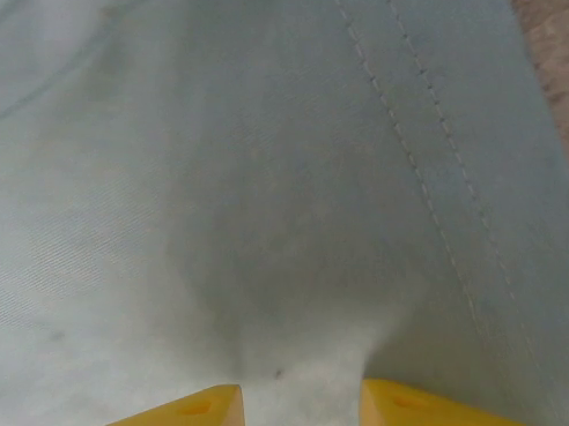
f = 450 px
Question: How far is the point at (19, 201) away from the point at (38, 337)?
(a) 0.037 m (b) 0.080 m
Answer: (a) 0.037 m

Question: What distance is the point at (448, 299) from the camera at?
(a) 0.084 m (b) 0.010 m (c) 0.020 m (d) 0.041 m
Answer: (a) 0.084 m

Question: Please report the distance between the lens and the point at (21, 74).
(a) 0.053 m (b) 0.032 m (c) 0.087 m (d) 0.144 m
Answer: (c) 0.087 m

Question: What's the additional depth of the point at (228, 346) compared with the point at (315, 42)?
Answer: 0.026 m

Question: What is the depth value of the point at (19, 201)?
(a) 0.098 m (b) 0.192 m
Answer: (a) 0.098 m

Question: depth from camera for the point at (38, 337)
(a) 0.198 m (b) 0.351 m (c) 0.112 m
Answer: (c) 0.112 m

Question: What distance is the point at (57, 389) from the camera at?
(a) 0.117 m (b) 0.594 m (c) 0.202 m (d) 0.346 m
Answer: (a) 0.117 m

